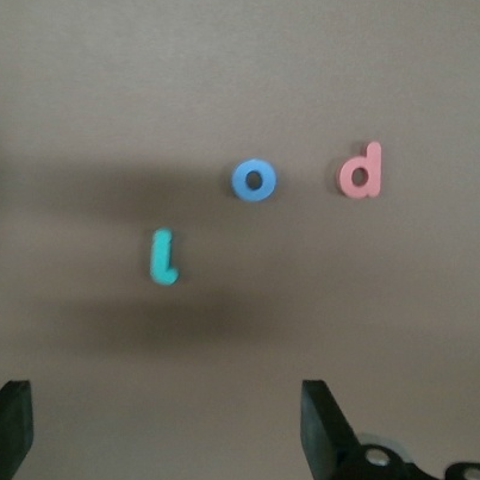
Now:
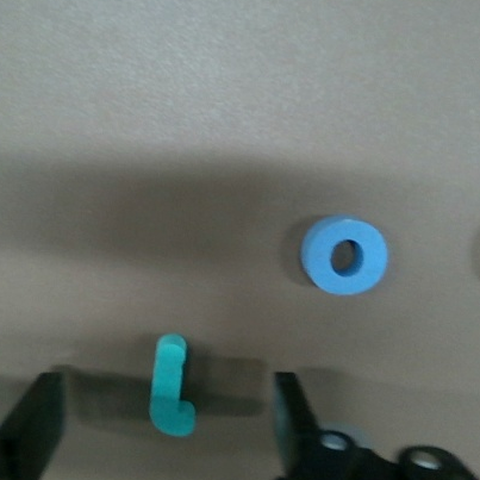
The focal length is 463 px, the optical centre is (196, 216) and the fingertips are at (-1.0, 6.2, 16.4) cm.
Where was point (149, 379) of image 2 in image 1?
[150, 255]
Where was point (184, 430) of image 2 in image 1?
[171, 280]
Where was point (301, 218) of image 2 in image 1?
[230, 161]
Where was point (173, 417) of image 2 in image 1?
[165, 273]
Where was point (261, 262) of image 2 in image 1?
[210, 187]
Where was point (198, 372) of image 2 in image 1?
[177, 248]
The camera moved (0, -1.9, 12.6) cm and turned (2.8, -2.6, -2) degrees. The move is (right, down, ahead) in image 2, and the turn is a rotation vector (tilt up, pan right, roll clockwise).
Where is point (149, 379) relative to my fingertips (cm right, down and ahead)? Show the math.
Same point in image 1: (150, 255)
Lens distortion: small
With the camera's turn undone = (150, 255) rotated by (-2.8, 2.6, 2) degrees = (169, 276)
Disparity in y = 276 - 379 = -103 px
Pixels from centre = 276 - 216 = 60 px
Depth = (focal length × move down - pixels from centre × move ahead) / disparity = (463 × (-1.9) - 60 × 12.6) / (-103) = (-879.7 - 756) / (-103) = -1635.7 / (-103) = 15.9 cm
Right of the camera = (x - centre x) × depth / focal length = (149 - 196) × 15.9 / 463 = -1.6 cm
Down from the camera = (y - centre y) × depth / focal length = (379 - 216) × 15.9 / 463 = 5.6 cm
From the fingertips = (right, down, depth) - fingertips = (-1.6, 5.6, 15.9) - (-1.0, 6.2, 16.4) = (-0.6, -0.6, -0.5) cm
Between the fingers? yes
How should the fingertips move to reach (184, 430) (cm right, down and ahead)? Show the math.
Same point in image 1: (171, 280)
Lens distortion: small
With the camera's turn undone = (171, 280) rotated by (-2.8, 2.6, 2) degrees = (189, 303)
Disparity in y = 303 - 430 = -127 px
Pixels from centre = 303 - 216 = 87 px
Depth = (focal length × move down - pixels from centre × move ahead) / disparity = (463 × (-1.9) - 87 × 12.6) / (-127) = (-879.7 - 1096.2) / (-127) = -1975.9 / (-127) = 15.6 cm
Right of the camera = (x - centre x) × depth / focal length = (184 - 196) × 15.6 / 463 = -0.4 cm
Down from the camera = (y - centre y) × depth / focal length = (430 - 216) × 15.6 / 463 = 7.2 cm
From the fingertips = (right, down, depth) - fingertips = (-0.4, 7.2, 15.6) - (-1.0, 6.2, 16.4) = (0.6, 1.0, -0.8) cm
Between the fingers? yes
